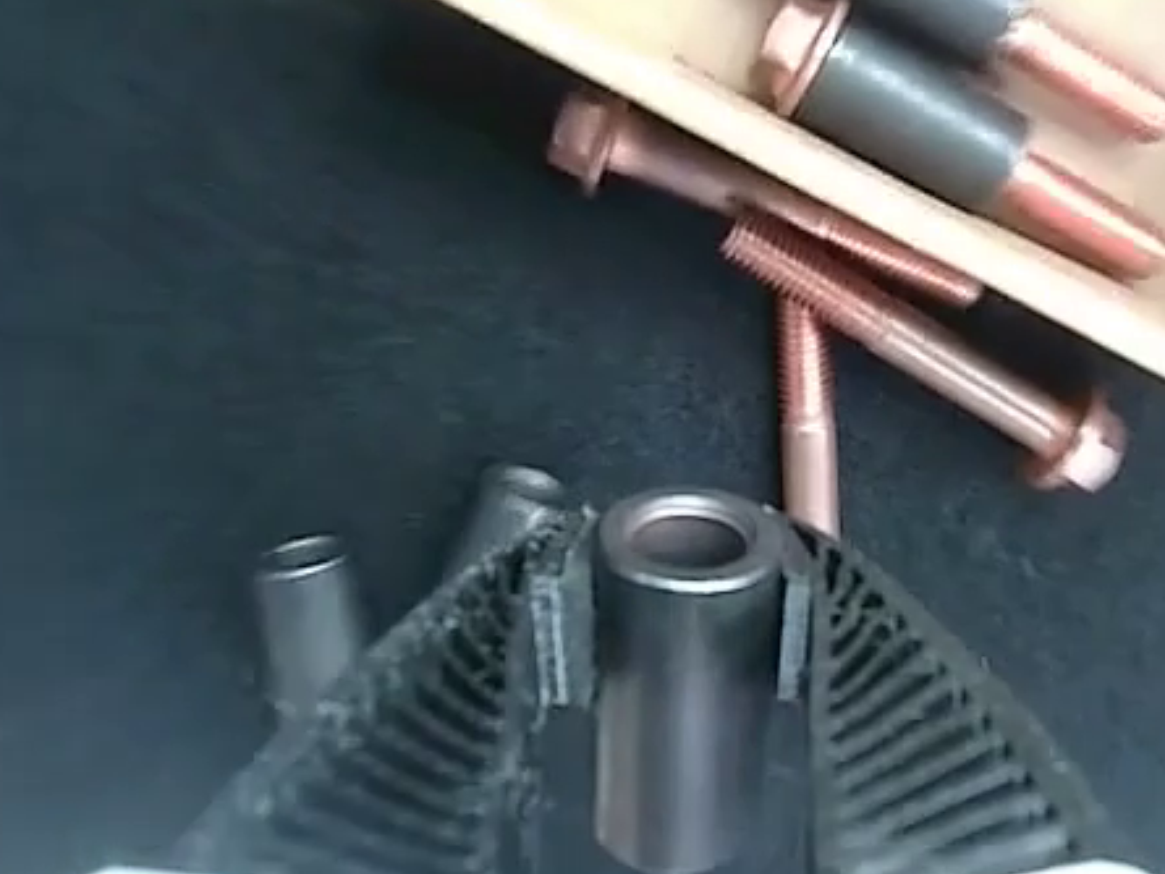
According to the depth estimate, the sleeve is 12.3 cm from the camera.
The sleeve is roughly 1.9 cm across.
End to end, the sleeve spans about 4.2 cm.
